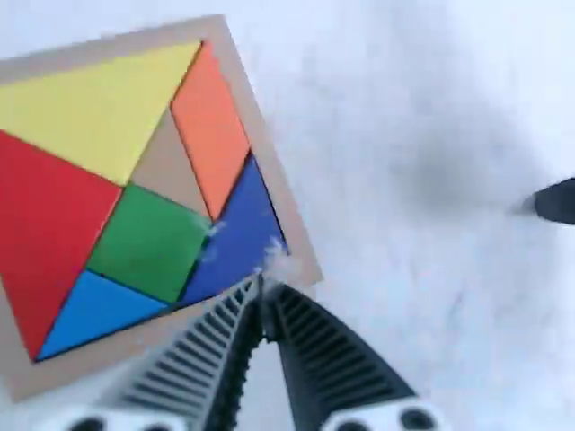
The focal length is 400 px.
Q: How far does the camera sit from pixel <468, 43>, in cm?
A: The camera depth at pixel <468, 43> is 20.3 cm.
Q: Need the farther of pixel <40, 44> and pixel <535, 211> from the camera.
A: Of pixel <40, 44> and pixel <535, 211>, the one farther from the camera is pixel <535, 211>.
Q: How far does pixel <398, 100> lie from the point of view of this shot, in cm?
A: The camera's distance to pixel <398, 100> comes out to 19.2 cm.
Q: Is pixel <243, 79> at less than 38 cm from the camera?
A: Yes.
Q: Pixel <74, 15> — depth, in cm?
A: The range from the camera to pixel <74, 15> is 16.6 cm.
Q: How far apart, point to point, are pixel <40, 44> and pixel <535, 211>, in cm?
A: As the crow flies, pixel <40, 44> to pixel <535, 211> is 23.4 cm.
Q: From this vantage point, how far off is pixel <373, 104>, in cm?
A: Pixel <373, 104> lies at roughly 18.9 cm from the camera.
